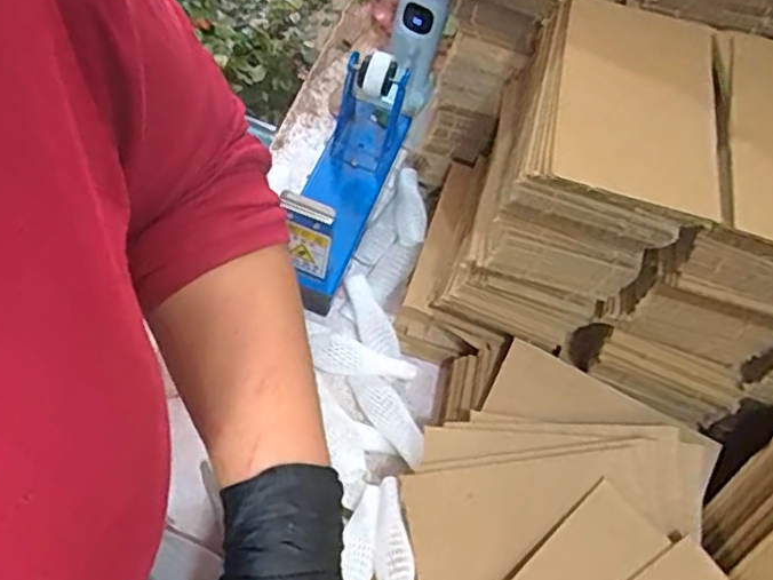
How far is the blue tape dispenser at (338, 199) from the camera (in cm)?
56.7
